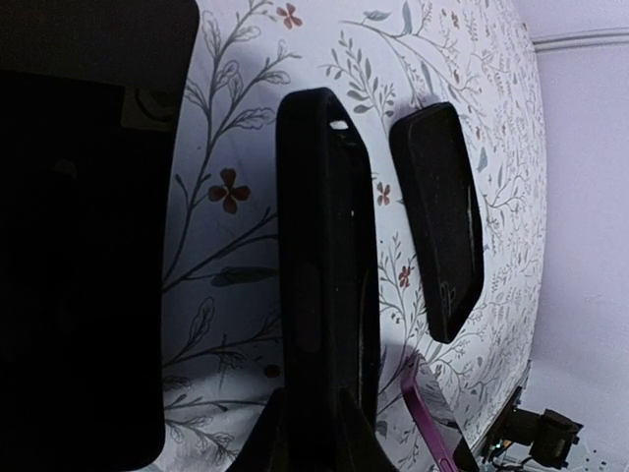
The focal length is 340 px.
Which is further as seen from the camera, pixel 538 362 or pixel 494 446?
pixel 538 362

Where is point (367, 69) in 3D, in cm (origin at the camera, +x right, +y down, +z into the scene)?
(2.7, -7.8, 14.8)

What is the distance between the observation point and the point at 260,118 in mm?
110

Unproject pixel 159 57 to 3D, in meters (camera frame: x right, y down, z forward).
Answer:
(-0.043, -0.049, 0.080)

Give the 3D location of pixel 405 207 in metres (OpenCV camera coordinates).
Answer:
(0.050, -0.013, 0.175)

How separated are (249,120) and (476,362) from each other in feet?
1.03

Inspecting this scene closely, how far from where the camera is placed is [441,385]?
0.777 feet

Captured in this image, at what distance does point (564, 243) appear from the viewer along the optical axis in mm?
568

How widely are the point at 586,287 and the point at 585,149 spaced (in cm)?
28.9

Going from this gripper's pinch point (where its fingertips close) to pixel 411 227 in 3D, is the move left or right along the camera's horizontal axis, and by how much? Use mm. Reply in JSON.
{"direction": "right", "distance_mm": 55}

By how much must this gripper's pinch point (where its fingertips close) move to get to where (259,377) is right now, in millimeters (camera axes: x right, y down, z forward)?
(-20, 3, 23)

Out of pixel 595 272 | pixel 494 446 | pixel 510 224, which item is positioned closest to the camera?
pixel 510 224

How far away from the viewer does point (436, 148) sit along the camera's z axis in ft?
0.60

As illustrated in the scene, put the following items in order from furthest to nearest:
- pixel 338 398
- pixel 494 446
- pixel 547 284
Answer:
pixel 547 284, pixel 494 446, pixel 338 398

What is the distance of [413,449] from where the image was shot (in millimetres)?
217

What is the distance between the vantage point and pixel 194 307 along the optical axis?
98 mm

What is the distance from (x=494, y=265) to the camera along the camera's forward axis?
30.3 centimetres

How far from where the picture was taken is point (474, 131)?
0.813ft

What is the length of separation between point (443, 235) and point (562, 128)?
2.050 ft

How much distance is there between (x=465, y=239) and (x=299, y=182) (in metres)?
0.19

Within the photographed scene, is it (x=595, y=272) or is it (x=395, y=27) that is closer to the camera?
(x=395, y=27)

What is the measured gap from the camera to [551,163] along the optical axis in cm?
57.9

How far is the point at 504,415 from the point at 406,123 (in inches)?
21.26

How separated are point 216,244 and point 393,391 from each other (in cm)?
14.7

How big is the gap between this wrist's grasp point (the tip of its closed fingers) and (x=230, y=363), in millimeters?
32

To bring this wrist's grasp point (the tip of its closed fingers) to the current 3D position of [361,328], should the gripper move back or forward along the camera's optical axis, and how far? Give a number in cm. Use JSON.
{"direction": "forward", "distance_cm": 4.9}

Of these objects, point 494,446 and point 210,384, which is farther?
point 494,446
